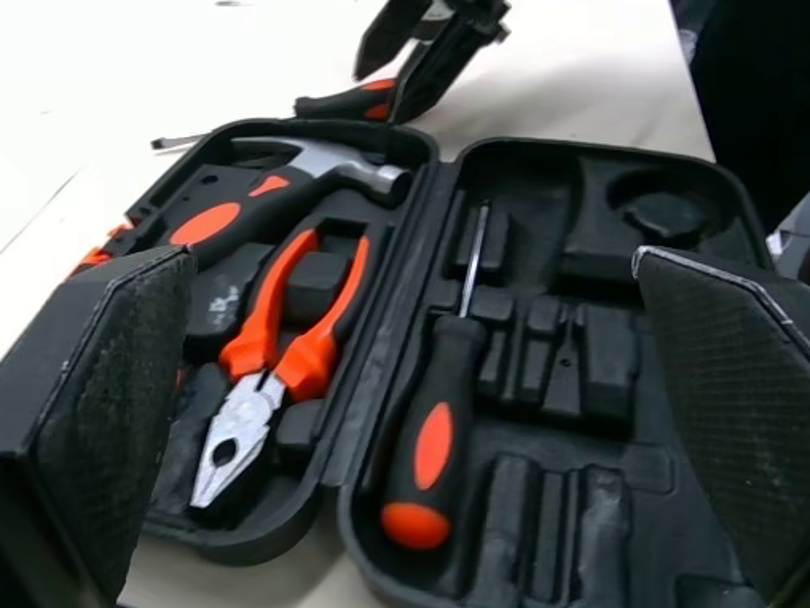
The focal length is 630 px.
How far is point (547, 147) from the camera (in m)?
0.329
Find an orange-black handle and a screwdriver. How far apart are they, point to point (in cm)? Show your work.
Orange-black handle: at (364, 102), depth: about 39.8 cm
Screwdriver: at (424, 481), depth: about 20.7 cm
Difference across the image: about 19.0 cm
Depth difference = 39.8 - 20.7 = 19.1 cm
Straight-line distance = sqrt(difference across the image^2 + depth difference^2) = sqrt(19.0^2 + 19.1^2) = 26.9 cm
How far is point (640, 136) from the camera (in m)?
0.392
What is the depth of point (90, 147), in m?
0.447
